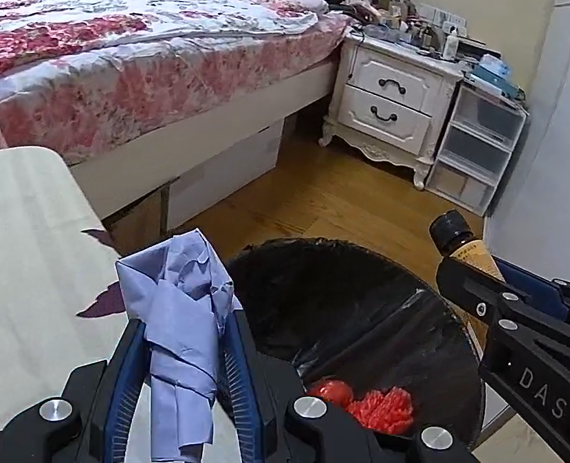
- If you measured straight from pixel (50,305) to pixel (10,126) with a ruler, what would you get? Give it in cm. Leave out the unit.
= 48.2
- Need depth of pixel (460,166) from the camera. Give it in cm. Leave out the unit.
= 176.8
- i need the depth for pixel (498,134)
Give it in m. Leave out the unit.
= 1.644
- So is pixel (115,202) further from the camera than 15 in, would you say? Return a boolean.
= True
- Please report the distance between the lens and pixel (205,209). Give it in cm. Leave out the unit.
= 137.8
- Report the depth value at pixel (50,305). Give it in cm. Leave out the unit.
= 21.7
